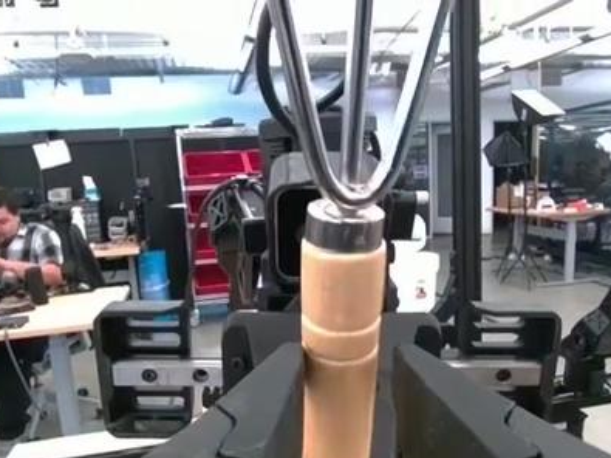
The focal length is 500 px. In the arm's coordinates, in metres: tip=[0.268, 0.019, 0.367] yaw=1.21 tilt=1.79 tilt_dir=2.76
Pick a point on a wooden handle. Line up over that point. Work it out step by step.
Wooden handle: pixel (345, 348)
Where the gripper would land: (352, 374)
Gap right in the image ≈ -0.001 m
Gap up in the image ≈ -0.006 m (as if seen from straight overhead; perspective puts the point's pixel above the landing spot)
Image right, in the arm's axes = (cos(yaw), sin(yaw)) = (cos(1.21), sin(1.21)) = (0.353, 0.936)
Image up, in the arm's axes = (-sin(yaw), cos(yaw)) = (-0.936, 0.353)
Move = gap right × image right + gap up × image up = -0.001 × (0.353, 0.936) + (-0.006) × (-0.936, 0.353) = (0.005, -0.003) m
New position = tip + move = (0.268, 0.019) + (0.005, -0.003) = (0.273, 0.016) m
Distance to move = √(0.005² + (-0.003)²) = 0.006 m
Lined up before the move (within 0.02 m)? 0.006 < 0.02, so yes
